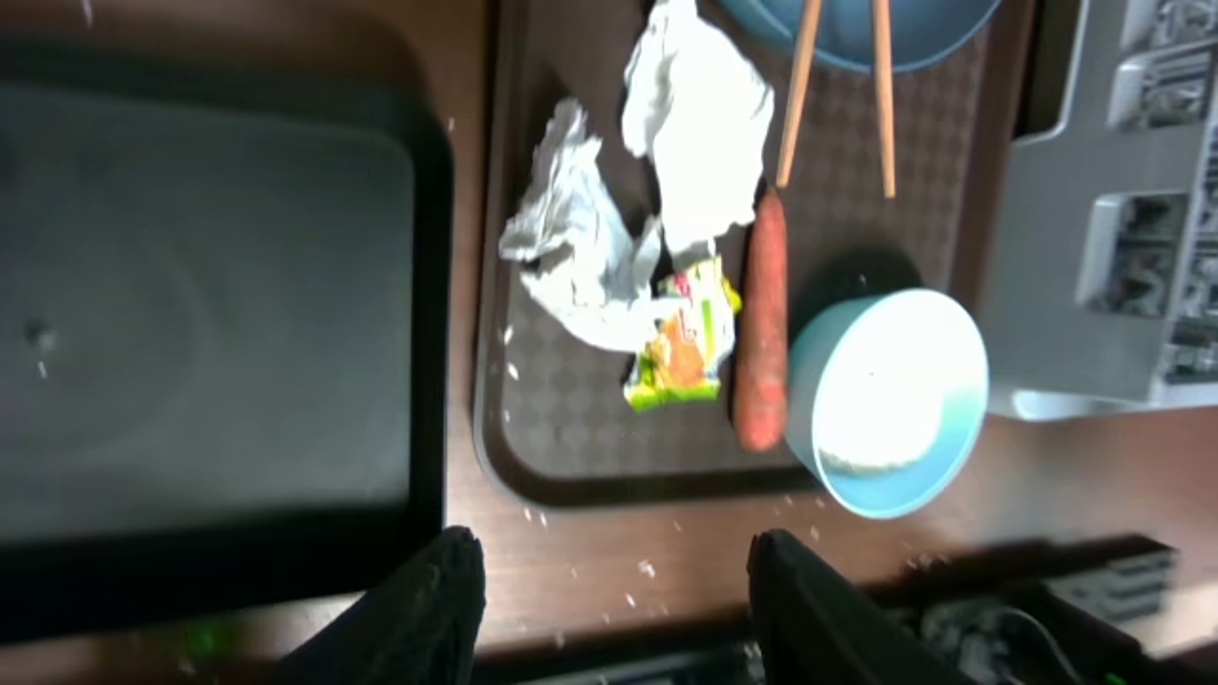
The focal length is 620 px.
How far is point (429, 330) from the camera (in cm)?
25.8
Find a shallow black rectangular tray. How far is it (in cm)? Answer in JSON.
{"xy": [210, 326], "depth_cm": 23.0}
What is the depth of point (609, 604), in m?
0.323
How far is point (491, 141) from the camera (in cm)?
25.7
